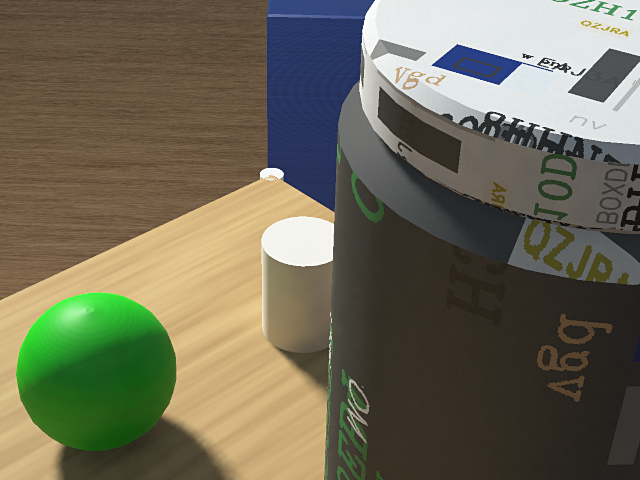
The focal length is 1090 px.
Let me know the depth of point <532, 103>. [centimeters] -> 15.9
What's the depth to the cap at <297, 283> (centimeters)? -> 30.0
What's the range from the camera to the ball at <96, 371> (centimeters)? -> 25.8
